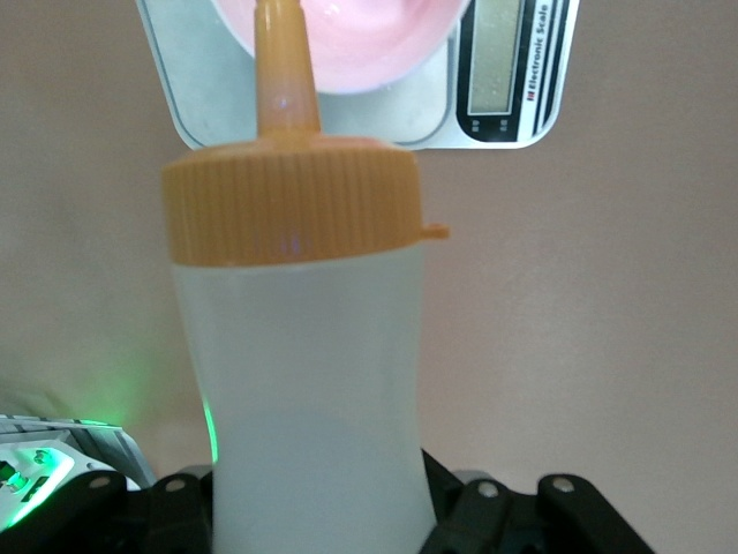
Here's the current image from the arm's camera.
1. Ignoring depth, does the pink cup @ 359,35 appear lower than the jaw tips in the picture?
no
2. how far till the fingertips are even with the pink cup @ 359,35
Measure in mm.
52
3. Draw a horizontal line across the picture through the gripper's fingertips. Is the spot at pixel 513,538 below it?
yes
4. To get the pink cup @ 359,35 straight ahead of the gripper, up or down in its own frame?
up
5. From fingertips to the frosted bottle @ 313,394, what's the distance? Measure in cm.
7.3
